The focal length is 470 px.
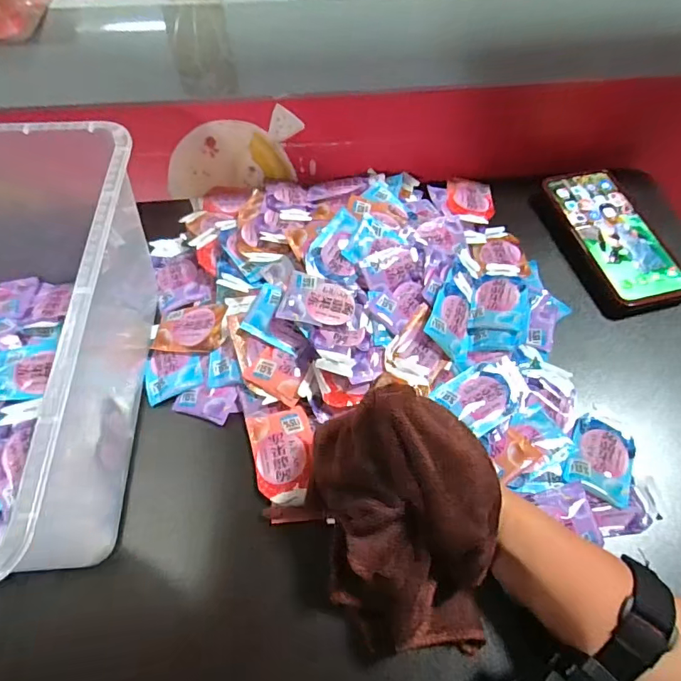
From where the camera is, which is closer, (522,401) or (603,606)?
(603,606)

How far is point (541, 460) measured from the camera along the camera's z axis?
338 millimetres

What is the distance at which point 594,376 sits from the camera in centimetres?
38.9

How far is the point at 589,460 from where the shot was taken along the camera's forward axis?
0.343 meters

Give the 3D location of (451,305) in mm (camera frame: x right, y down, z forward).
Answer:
(94, -29, 395)

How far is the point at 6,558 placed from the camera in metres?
0.190

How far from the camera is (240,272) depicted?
16.24 inches

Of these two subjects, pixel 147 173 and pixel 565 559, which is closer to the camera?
pixel 565 559

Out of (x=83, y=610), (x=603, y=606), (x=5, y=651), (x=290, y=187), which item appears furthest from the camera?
(x=290, y=187)

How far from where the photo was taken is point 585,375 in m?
0.389

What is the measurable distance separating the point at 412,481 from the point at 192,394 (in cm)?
20.8

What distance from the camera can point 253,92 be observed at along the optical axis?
0.411 metres

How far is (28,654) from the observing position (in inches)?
11.59

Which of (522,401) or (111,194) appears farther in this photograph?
(522,401)

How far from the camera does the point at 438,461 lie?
25.0 cm

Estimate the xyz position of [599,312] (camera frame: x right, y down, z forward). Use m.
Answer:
(0.237, -0.025, 0.421)

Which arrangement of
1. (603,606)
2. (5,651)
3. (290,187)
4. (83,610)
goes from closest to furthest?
(603,606), (5,651), (83,610), (290,187)

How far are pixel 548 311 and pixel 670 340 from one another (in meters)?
0.118

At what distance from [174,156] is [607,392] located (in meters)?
0.454

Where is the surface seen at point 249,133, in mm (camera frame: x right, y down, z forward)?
(-85, -194, 453)

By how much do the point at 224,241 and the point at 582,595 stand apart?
379 millimetres

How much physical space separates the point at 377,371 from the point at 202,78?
0.904ft

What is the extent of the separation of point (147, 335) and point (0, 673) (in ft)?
0.803
